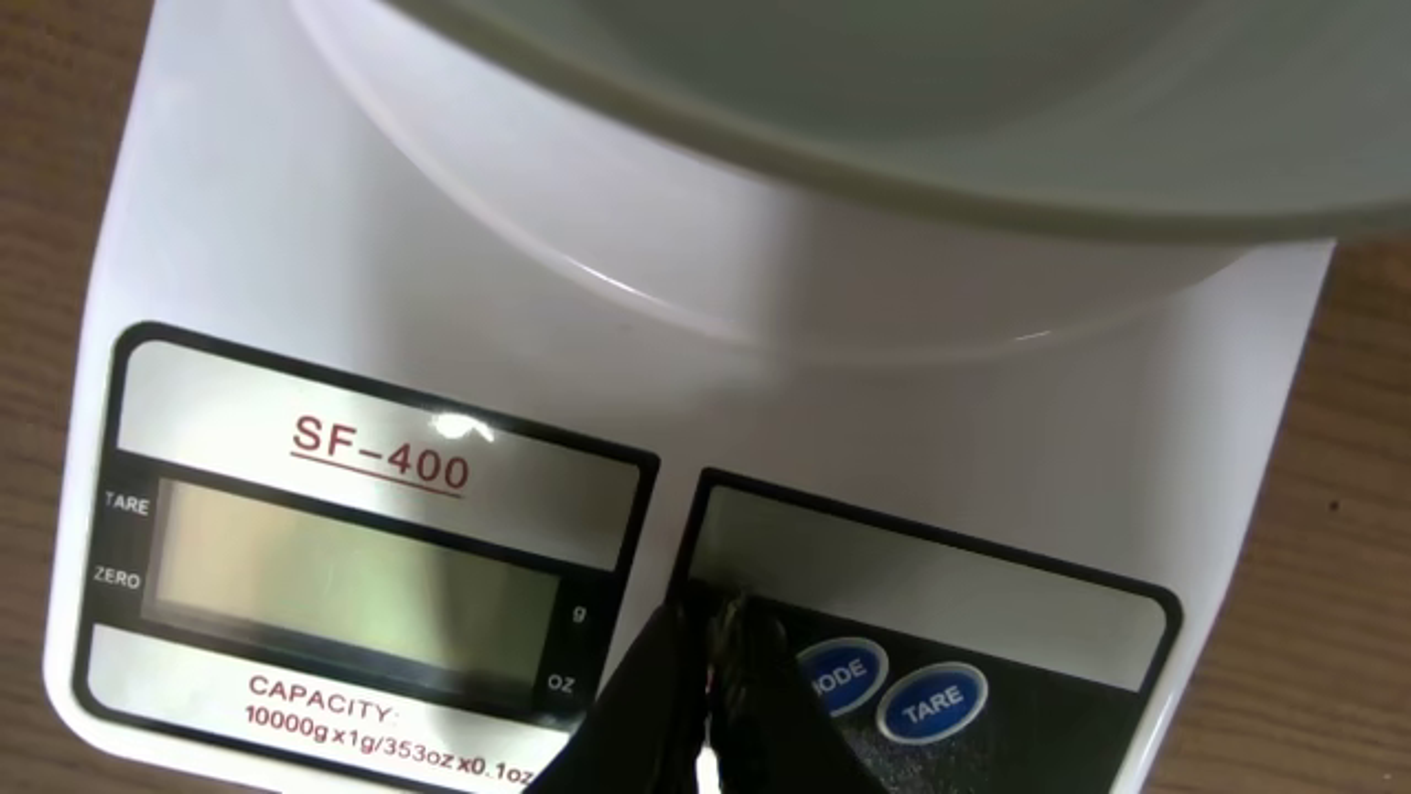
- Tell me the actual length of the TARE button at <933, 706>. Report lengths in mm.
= 16
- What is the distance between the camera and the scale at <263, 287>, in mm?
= 87
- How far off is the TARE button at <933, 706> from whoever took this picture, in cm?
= 9.7
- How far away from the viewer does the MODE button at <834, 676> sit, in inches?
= 3.8
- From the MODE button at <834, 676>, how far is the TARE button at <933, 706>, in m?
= 0.015
